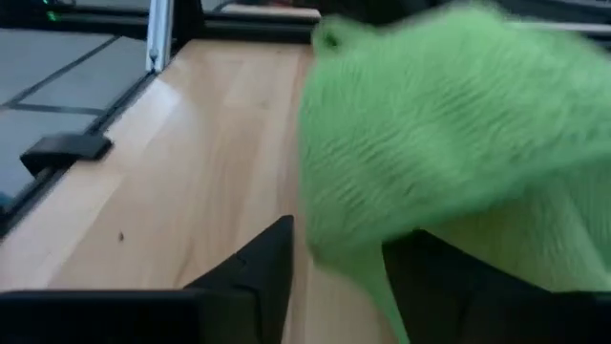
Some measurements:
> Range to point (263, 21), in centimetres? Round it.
46 centimetres
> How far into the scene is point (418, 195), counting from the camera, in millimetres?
81 millimetres
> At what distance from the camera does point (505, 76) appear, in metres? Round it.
0.08 metres
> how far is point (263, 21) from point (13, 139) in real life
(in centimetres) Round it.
34 centimetres
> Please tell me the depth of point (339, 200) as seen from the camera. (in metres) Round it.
0.09 metres
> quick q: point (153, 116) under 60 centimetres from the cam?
Yes
